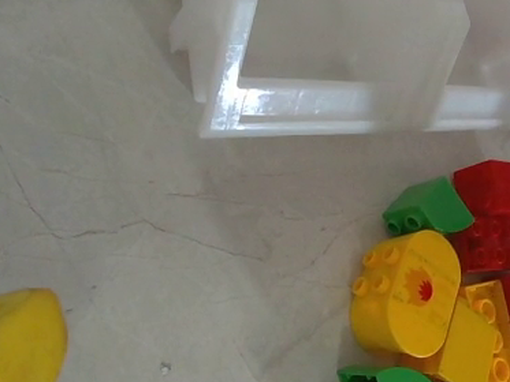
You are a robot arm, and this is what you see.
Vertically in the frame, which direction is the green curved brick at x=431, y=205 from the yellow lego at x=406, y=289: down or up?
1. down
2. up
Answer: 2
In this photo, is the gripper on the right or the left side of the green curved brick at x=431, y=205?
1. left
2. right
Answer: 1
Tell me: which way should the gripper move sideways to avoid the yellow lego at x=406, y=289, left or right?
1. right
2. left
Answer: 2
